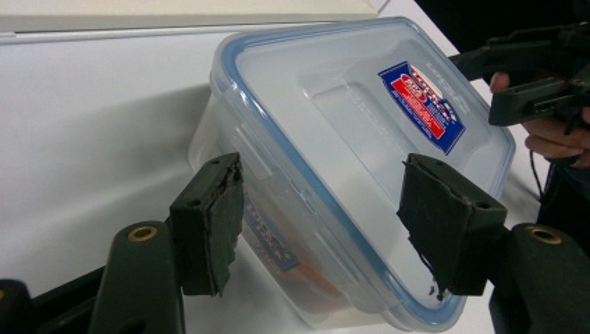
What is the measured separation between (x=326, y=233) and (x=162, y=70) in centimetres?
13.6

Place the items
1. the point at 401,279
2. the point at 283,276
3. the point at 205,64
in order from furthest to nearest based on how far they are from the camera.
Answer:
the point at 205,64 → the point at 283,276 → the point at 401,279

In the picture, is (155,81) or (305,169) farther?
(155,81)

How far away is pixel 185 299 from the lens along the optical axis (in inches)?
4.84

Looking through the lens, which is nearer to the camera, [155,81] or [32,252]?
[32,252]

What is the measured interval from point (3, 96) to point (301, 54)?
0.126 m

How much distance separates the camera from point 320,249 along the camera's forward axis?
0.106 metres

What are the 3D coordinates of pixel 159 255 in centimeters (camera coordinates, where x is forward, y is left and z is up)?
(6.0, 2.7, -1.7)

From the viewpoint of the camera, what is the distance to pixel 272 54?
0.127 m

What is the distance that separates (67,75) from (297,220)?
13.0 centimetres

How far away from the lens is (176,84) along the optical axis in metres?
0.173

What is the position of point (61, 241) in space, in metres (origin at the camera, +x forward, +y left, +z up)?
(0.112, 0.087, -0.028)

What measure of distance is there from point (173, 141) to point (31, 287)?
8.0cm

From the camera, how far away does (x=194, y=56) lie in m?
0.191

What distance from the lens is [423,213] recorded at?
0.088 meters

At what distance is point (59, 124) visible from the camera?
13.0cm

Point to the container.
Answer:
[334,139]

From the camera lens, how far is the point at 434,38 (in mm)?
463
